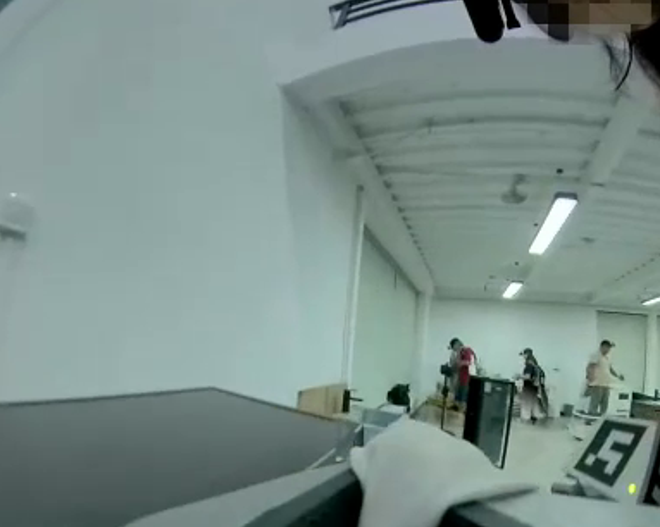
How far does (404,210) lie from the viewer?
3.056 metres

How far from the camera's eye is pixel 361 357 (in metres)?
2.534

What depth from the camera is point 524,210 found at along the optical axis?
7.763 ft

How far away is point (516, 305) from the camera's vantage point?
415.0cm

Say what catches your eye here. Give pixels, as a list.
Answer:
- cream cloth [400, 483]

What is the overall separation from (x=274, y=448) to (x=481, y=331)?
4951 mm

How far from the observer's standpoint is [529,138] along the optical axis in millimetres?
1592

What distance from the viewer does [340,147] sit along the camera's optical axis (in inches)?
77.64

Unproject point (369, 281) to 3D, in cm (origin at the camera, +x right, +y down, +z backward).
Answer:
(43.3, 19.2, -286.3)

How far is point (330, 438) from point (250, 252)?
0.995 metres

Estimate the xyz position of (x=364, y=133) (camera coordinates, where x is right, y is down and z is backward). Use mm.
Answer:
(245, -1049, -2071)

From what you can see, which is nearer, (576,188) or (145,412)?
(145,412)

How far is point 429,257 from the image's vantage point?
4.228 meters

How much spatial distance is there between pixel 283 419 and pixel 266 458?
0.586 ft

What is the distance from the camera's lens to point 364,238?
280.2 centimetres

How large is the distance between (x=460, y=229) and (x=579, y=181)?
1584 mm

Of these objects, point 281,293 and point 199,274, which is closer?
point 199,274

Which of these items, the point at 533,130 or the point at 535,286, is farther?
the point at 535,286
